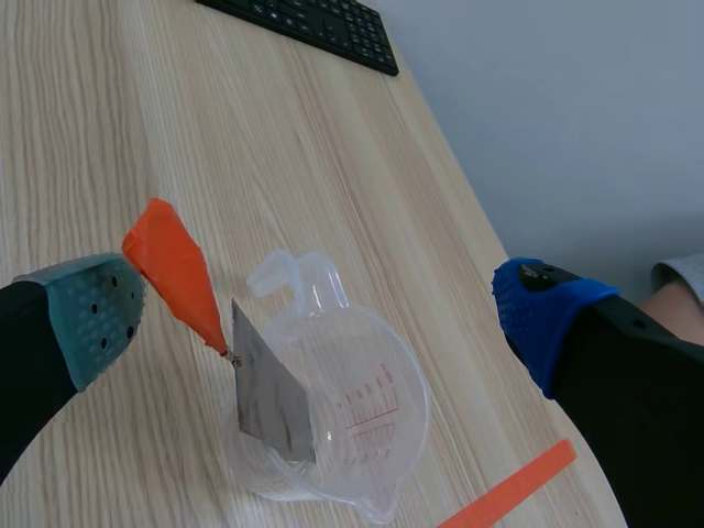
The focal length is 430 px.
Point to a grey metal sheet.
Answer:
(270, 391)

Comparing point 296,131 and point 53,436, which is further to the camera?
point 296,131

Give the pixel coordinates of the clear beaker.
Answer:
(330, 407)

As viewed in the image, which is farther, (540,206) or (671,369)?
(540,206)

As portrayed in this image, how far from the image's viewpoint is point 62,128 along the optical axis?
0.887 ft

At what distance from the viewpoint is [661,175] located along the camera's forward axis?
0.709 meters

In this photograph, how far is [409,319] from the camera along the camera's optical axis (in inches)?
14.62

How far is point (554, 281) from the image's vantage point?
0.304 ft

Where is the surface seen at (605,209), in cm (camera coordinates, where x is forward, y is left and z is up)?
(77.7, -44.9, 9.5)

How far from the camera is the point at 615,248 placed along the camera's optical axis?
0.825 meters

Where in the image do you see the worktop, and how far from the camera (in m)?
(110,165), 0.278 m

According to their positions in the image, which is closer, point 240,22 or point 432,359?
point 432,359

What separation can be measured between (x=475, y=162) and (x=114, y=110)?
0.620 m

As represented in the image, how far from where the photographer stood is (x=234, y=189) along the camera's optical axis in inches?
12.91

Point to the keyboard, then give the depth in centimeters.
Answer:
(308, 33), 48.4 centimeters

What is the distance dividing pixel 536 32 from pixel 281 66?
0.404 meters

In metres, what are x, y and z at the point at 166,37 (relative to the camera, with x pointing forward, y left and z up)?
(0.364, 0.164, 0.192)

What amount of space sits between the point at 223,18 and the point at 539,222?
0.654 m

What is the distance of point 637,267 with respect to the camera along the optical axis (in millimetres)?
840

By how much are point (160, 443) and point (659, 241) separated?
0.884 m

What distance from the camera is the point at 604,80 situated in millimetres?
638
